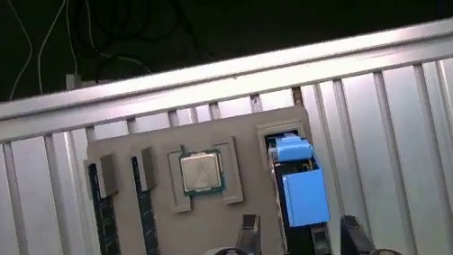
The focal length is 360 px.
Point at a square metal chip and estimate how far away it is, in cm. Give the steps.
Location: (201, 167)
Edges: (198, 152), (205, 193)
Span in pixels = sqrt((205 - 198)^2 + (193 - 152)^2) = 42 px
True span: about 3.7 cm
Distance from the camera = focal length * true span / span in pixels = 360 * 3.7 / 42 = 31.7 cm
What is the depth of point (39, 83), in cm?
117.7
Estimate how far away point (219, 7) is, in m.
1.19
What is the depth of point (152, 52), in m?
1.18
